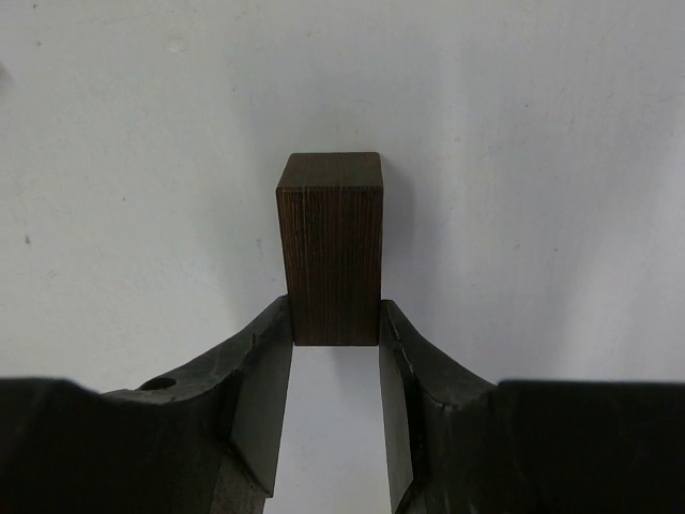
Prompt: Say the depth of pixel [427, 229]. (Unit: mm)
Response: 153 millimeters.

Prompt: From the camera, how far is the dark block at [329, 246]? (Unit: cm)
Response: 12.6 centimeters.

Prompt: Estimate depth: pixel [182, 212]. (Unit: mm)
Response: 152 millimeters.

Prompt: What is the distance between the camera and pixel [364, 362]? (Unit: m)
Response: 0.192 meters.

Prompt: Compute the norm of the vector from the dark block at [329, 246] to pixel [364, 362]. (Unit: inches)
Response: 3.3 inches.

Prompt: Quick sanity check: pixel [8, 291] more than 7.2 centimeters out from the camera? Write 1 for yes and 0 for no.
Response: 1

